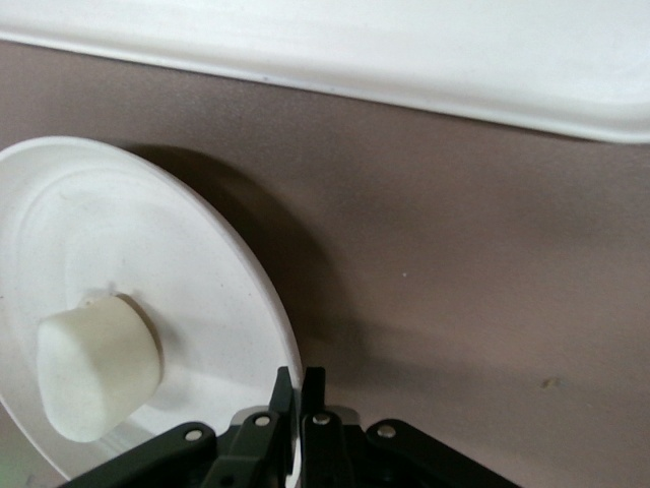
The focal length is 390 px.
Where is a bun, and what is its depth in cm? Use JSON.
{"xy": [96, 365], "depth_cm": 16.4}
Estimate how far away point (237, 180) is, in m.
0.16
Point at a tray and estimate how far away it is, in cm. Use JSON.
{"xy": [406, 51], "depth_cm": 12.1}
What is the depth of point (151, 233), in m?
0.17
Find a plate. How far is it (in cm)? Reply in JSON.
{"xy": [193, 275], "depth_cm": 16.7}
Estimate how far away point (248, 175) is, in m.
0.16
